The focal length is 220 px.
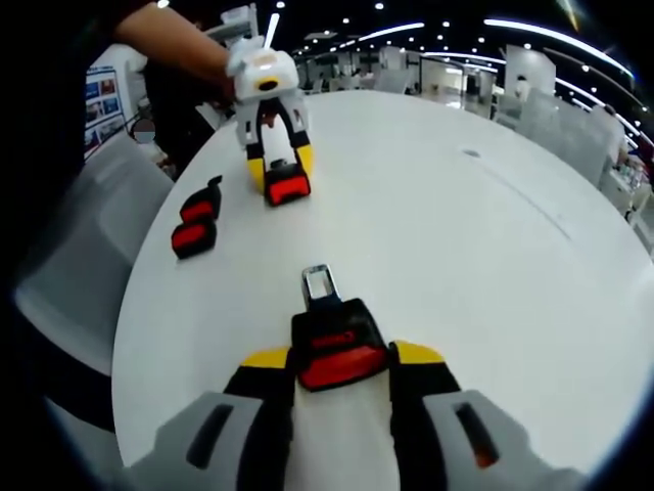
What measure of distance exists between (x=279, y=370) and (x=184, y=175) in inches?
20.62

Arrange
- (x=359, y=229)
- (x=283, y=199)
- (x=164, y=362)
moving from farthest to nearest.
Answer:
(x=283, y=199), (x=359, y=229), (x=164, y=362)

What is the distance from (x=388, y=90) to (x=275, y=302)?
1687mm

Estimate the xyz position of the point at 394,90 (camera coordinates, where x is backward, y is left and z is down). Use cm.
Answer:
(-118.2, -42.8, -113.6)

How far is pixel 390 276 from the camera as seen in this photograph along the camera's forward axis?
166 mm

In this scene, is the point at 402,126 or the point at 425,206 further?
the point at 402,126

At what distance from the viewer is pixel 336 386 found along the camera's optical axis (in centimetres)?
9.7

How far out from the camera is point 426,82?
13.393 feet

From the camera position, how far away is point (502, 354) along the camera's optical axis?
0.11 m

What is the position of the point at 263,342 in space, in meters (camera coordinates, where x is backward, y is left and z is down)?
(-0.136, 0.050, 0.064)

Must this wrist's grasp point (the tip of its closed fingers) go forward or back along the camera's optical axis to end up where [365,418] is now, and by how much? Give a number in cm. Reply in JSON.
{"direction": "back", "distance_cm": 2.8}

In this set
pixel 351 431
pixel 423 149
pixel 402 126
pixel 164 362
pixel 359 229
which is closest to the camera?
pixel 351 431

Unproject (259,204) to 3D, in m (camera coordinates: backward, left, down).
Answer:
(-0.254, 0.094, -0.058)

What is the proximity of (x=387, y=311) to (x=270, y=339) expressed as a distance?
0.279 ft

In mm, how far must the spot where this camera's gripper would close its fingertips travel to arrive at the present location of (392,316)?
44

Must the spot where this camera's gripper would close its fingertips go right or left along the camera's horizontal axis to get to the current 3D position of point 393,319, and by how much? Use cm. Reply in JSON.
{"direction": "right", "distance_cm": 3.7}

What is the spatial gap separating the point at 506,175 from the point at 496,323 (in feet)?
1.02

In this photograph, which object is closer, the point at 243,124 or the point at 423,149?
the point at 243,124

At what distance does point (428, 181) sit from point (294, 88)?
0.21 metres

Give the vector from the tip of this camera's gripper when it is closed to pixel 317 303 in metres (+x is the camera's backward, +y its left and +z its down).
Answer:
(-0.015, 0.015, -0.027)

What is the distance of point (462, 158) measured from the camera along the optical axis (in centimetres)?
32.3

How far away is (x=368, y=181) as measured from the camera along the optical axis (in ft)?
0.88

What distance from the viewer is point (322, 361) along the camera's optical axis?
9.7 centimetres

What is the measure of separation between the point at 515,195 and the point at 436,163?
0.468 ft

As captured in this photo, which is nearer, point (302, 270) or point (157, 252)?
point (302, 270)

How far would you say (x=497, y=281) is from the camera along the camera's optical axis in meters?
0.15

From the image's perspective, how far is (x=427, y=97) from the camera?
431.1cm
